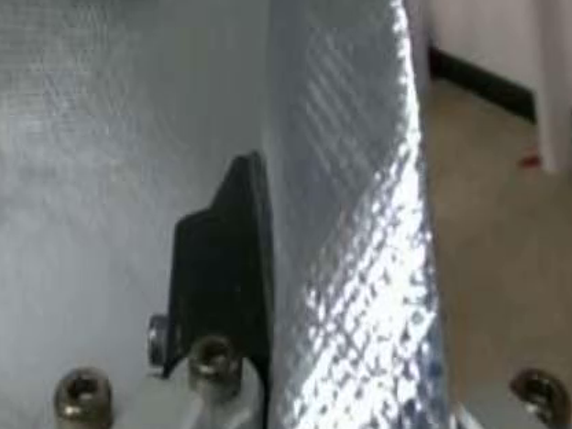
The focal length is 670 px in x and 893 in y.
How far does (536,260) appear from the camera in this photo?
1016 millimetres

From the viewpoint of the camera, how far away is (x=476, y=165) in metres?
1.246

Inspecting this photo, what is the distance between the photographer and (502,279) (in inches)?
39.55

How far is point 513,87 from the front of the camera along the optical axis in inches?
52.40

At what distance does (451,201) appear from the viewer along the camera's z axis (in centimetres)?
118.5

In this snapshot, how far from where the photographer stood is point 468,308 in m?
0.976

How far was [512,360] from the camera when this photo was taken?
87.9 cm

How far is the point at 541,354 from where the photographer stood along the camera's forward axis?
34.37 inches

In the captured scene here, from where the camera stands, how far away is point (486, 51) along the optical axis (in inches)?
54.35
